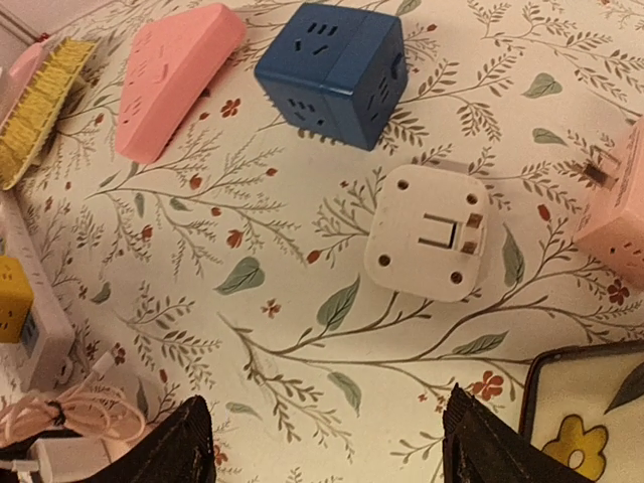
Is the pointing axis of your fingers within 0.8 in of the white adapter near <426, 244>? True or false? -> False
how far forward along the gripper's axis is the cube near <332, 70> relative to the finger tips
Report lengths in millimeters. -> 102 mm
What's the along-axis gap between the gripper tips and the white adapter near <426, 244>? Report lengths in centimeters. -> 8.1 cm
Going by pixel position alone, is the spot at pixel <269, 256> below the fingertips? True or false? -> False
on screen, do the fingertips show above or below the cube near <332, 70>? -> Below
